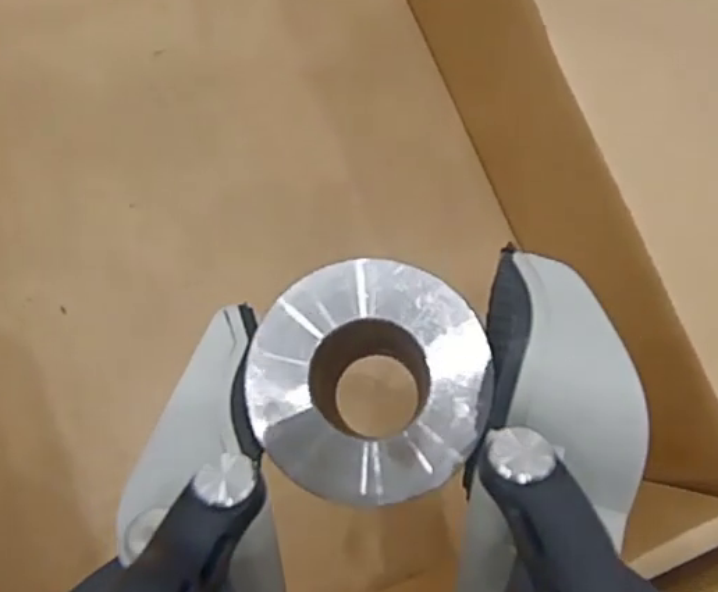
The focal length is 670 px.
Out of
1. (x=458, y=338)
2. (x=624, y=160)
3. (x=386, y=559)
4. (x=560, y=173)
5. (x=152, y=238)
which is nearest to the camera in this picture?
(x=458, y=338)

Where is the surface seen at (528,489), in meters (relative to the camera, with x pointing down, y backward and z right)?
(0.025, -0.083, 0.021)

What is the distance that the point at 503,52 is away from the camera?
198 mm

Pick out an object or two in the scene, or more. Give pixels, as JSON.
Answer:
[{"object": "silver metal ring", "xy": [370, 403]}]

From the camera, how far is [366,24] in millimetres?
247

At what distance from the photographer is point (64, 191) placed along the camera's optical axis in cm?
23.5

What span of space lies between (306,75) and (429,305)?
161 millimetres

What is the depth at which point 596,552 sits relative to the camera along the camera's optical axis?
7.5 centimetres

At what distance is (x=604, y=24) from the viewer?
183 millimetres

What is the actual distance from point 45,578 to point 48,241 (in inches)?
4.33

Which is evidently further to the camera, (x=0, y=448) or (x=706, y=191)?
(x=0, y=448)

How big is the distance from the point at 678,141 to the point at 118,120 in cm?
18.5

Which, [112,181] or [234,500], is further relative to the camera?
[112,181]

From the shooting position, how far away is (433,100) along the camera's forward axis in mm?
241

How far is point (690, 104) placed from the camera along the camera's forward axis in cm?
18.7

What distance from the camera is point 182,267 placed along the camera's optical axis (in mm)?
229

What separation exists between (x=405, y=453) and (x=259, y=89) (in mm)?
178

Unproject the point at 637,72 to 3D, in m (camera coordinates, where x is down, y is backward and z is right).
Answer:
(-0.062, -0.182, 0.077)
